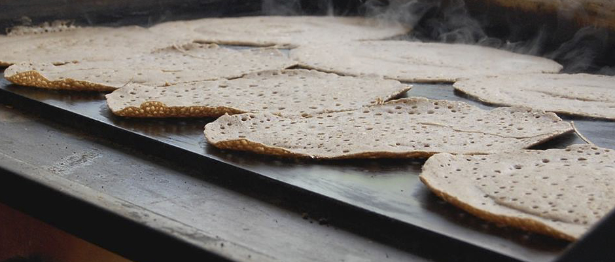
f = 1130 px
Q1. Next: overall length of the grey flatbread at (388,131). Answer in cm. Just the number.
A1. 19.0

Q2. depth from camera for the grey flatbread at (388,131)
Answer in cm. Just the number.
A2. 58.8

